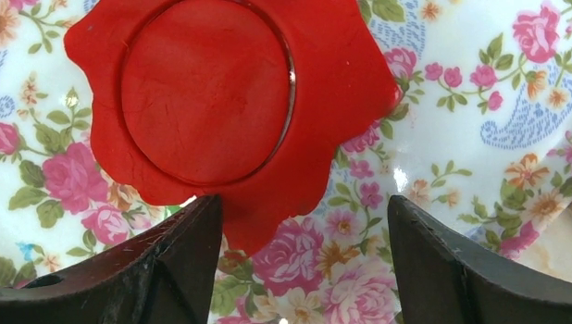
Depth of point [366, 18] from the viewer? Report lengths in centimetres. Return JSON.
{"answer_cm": 14.5}
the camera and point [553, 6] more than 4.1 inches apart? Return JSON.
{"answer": true}
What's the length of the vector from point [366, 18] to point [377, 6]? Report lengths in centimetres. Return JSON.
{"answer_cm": 0.6}
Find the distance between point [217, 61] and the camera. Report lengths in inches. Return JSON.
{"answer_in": 5.7}
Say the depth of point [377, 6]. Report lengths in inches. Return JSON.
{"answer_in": 5.7}
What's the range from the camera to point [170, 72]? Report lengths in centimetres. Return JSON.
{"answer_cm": 14.8}
